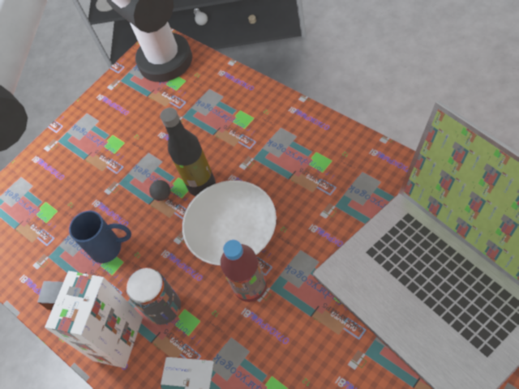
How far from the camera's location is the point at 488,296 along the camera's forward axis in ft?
3.335

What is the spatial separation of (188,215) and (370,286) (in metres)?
0.366

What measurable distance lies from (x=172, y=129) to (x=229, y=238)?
0.796 ft

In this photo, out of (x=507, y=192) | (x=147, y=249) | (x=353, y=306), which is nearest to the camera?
(x=507, y=192)

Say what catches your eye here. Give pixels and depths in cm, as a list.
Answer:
- bowl [228, 219]: 118.4 cm
- ball [160, 190]: 120.2 cm

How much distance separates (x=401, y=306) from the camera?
103.3 cm

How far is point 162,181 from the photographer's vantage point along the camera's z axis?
121.5cm

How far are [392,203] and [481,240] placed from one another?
6.81 inches

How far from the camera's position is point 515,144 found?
6.769 ft

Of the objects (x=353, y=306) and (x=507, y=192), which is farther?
(x=353, y=306)

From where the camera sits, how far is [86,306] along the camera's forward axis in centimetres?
93.3

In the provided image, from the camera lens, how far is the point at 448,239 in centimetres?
108.0

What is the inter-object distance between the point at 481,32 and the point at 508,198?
62.07 inches

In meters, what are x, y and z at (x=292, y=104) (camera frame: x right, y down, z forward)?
(0.070, -0.192, 1.306)

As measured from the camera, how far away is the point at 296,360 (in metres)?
1.028

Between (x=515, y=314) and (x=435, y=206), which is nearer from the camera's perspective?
(x=515, y=314)

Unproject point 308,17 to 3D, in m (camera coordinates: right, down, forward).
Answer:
(0.203, -0.733, 2.525)

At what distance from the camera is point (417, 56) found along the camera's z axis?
2.326 meters
